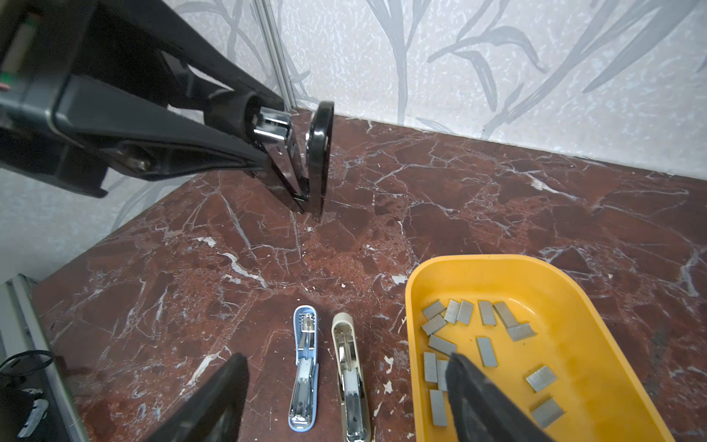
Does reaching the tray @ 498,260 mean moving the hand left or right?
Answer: right
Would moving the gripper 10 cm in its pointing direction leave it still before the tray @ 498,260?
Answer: Yes.
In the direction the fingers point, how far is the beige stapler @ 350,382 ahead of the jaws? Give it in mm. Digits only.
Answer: 96
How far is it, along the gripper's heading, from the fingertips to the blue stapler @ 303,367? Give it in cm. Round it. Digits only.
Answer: 12
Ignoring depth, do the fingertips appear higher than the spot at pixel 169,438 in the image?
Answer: Yes.
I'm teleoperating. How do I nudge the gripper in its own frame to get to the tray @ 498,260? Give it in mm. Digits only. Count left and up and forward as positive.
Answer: [-170, -68, 161]
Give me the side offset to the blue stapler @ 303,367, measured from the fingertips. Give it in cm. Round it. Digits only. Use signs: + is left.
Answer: 4
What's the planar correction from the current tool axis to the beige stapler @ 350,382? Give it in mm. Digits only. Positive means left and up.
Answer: [-8, -162]
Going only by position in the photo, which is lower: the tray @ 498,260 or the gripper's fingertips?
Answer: The gripper's fingertips.
